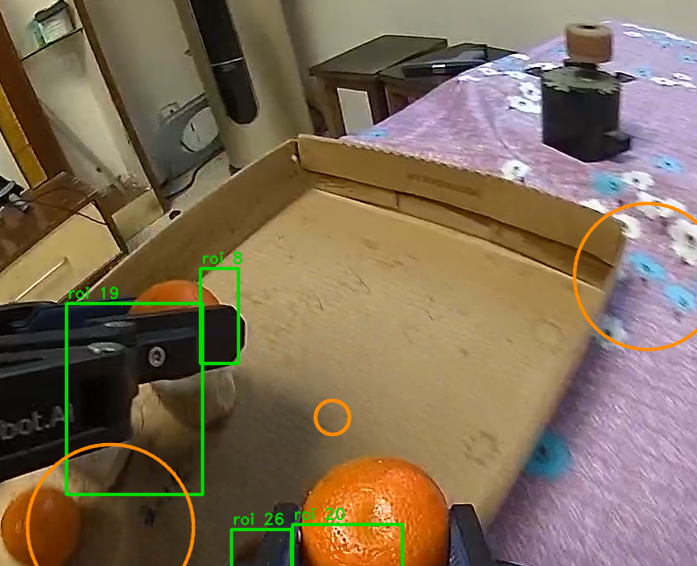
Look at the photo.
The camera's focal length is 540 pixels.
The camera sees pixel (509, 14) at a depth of 134.3 centimeters.
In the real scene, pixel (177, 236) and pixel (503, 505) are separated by 21.0 centimeters, point to point.
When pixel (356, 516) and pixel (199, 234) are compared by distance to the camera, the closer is pixel (356, 516).
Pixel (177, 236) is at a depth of 28.0 centimeters.
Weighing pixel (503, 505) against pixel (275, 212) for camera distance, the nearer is pixel (503, 505).
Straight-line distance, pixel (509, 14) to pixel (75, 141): 154.9 centimeters.
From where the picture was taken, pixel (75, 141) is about 181.2 centimeters away.
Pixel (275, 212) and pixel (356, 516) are 25.0 centimeters apart.
